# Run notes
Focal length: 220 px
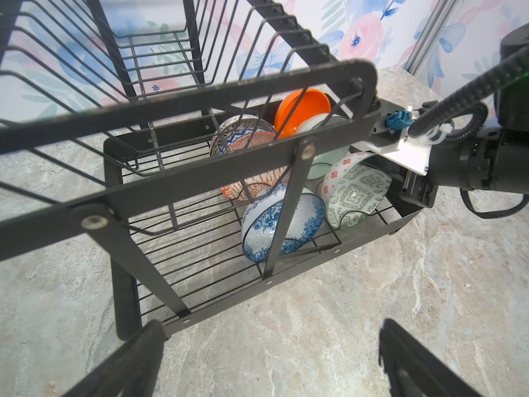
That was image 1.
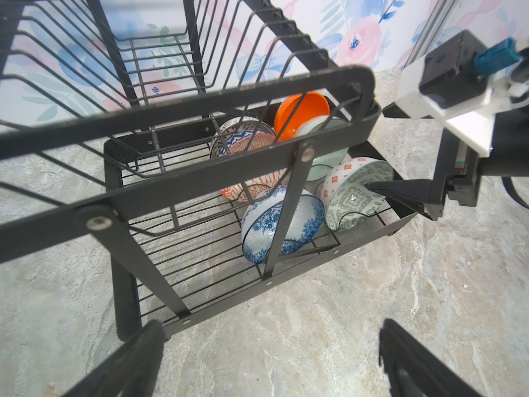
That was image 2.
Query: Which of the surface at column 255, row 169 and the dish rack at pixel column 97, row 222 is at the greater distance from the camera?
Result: surface at column 255, row 169
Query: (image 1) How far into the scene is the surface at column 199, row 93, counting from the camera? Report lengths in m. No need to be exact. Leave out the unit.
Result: 0.07
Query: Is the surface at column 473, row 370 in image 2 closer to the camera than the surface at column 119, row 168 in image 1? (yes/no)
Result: Yes.
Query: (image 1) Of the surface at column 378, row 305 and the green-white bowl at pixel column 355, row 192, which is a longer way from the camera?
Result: green-white bowl at pixel column 355, row 192
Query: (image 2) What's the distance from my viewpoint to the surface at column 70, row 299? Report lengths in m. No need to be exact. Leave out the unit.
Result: 0.29
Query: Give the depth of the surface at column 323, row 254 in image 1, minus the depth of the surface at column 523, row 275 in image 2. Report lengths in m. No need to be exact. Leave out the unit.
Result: -0.07
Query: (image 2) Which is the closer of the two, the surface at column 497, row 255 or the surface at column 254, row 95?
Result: surface at column 254, row 95
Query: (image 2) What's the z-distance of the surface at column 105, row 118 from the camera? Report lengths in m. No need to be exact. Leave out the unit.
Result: 0.07
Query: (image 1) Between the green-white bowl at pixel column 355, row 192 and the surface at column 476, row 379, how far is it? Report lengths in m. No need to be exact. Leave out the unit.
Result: 0.27
